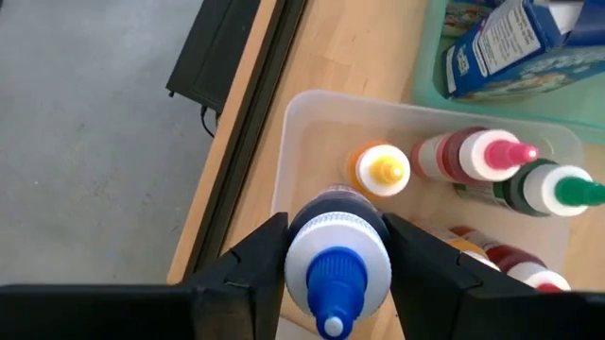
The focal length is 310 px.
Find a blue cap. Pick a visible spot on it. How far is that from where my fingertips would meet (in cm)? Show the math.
Where the fingertips would meet: pixel (333, 226), depth ≈ 11.0 cm
Blue cap: pixel (337, 273), depth ≈ 7.1 cm
Ahead = object depth - fingertip depth = 7.1 - 11.0 = -3.9 cm
Right of the fingertips ≈ -0.3 cm
Down from the fingertips ≈ 0.4 cm
Total distance = √(ahead² + right² + down²) = √((-3.9)² + (-0.3)² + 0.4²) = 3.9 cm
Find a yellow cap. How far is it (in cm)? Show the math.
Pixel: (388, 169)
Edge pixels: (376, 160), (397, 180)
Apparent size = √((397 - 376)² + (180 - 160)²) = 29 px
True size ≈ 1.5 cm
Depth = focal length · true size / apparent size = 310 · 1.5 / 29 = 16.0 cm
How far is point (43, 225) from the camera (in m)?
1.150
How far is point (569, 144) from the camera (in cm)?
18.6
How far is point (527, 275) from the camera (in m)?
0.161
